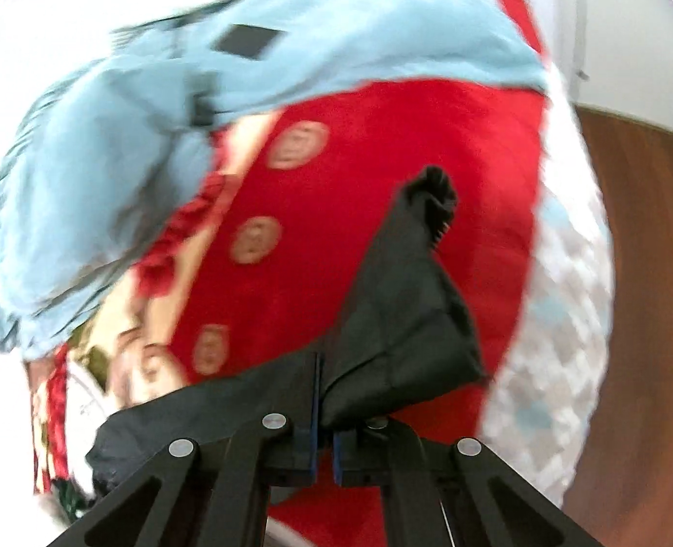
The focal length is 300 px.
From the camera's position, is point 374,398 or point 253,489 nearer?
point 253,489

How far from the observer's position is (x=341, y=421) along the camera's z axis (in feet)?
0.27

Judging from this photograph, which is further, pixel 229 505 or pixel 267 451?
pixel 267 451

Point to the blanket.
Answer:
(374, 157)

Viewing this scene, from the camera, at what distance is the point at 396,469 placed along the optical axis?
60mm

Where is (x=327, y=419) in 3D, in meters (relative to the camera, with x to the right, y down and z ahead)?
(-0.002, 0.044, 0.083)

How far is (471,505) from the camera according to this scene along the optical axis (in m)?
0.05

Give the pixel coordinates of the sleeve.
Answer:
(403,323)

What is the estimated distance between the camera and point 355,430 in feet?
0.26

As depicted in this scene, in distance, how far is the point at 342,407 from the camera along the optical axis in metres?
0.08

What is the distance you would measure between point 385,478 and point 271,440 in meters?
0.03

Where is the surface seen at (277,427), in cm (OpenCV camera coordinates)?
(-1.6, 4.2, 7.4)

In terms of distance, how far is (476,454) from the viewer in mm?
64

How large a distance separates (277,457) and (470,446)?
0.174 ft

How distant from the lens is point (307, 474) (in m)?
0.06

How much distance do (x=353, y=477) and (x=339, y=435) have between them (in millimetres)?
15

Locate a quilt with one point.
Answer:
(141, 138)

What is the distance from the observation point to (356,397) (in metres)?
0.08
